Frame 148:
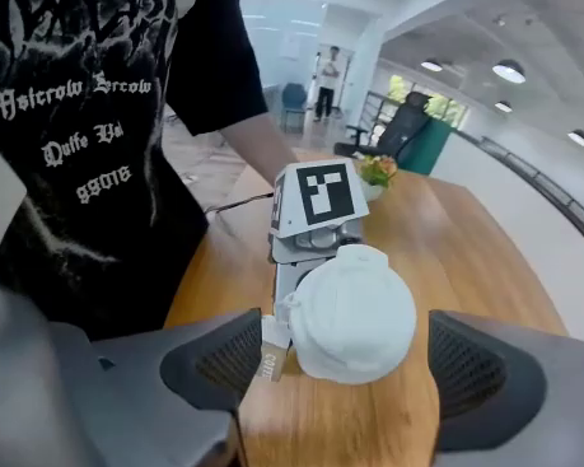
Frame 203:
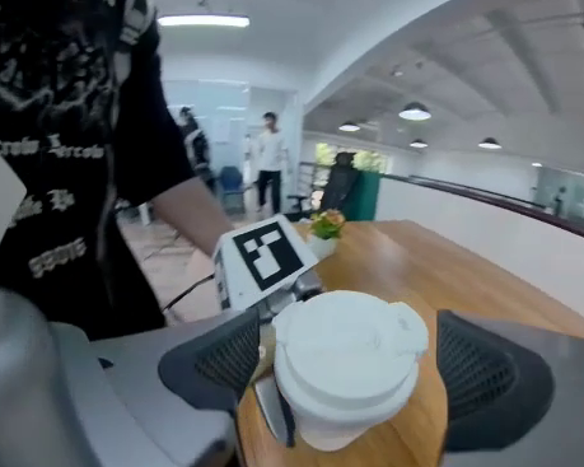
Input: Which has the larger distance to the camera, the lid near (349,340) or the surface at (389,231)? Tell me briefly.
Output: Probably the surface at (389,231).
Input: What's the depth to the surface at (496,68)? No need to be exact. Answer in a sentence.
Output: Its depth is about 145cm.
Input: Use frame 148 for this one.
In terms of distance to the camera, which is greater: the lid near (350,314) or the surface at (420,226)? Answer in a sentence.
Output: The surface at (420,226) is farther.
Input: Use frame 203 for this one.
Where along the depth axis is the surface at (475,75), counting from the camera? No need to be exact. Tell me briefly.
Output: Depth: 198cm.
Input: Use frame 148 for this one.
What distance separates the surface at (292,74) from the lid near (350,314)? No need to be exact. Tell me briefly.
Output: Straight line: 397cm.
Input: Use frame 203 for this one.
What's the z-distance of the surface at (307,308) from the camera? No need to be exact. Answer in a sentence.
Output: I'd say 12cm.
